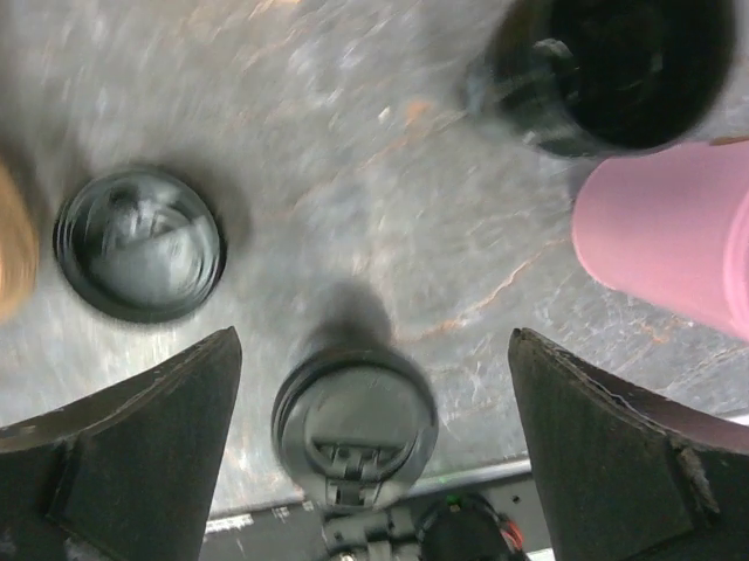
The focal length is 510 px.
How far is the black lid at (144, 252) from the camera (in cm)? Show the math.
True size ≈ 9.0 cm
Endpoints: (88, 185), (192, 310)
Apparent size = √((192 - 88)² + (310 - 185)²) = 163 px
Distance from the camera = focal length · true size / apparent size = 510 · 9.0 / 163 = 28.2 cm
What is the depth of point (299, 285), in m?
0.341
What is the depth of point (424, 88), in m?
0.325
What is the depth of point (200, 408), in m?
0.117
